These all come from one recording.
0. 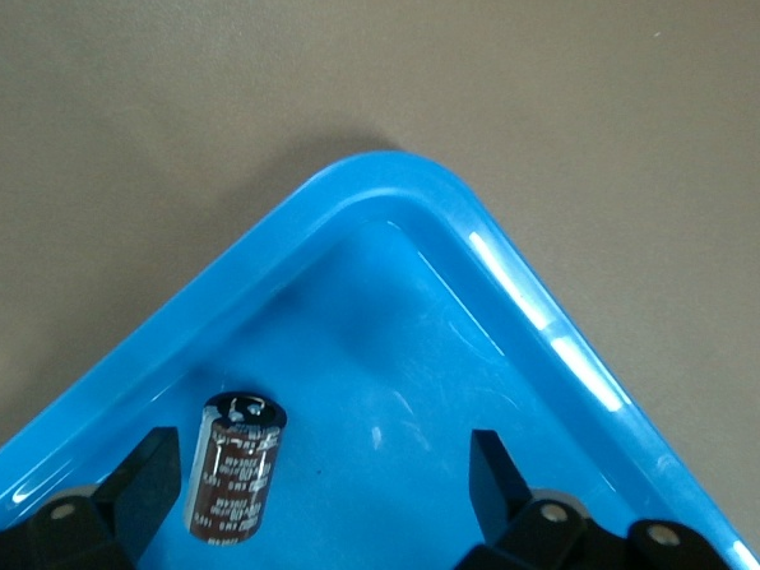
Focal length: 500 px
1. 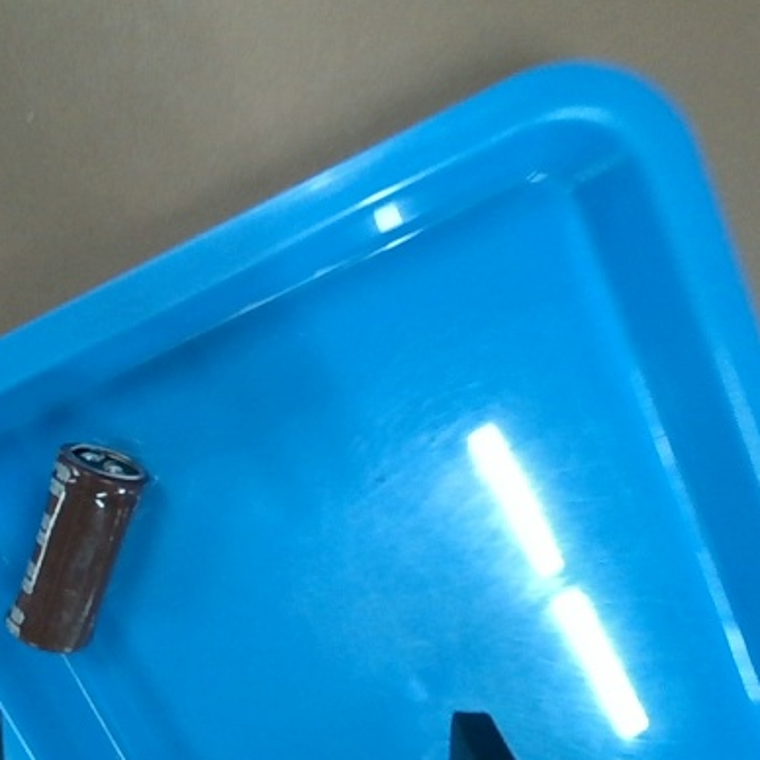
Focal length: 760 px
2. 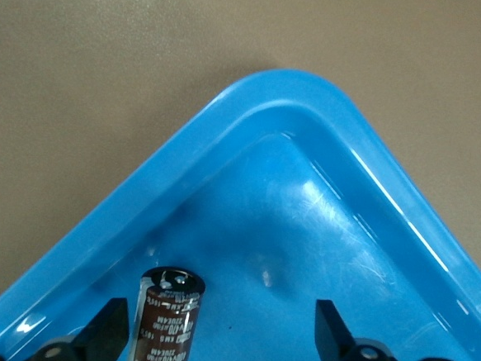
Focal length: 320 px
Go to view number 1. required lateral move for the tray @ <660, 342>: right
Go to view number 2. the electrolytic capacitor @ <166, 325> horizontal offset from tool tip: 23 millimeters left
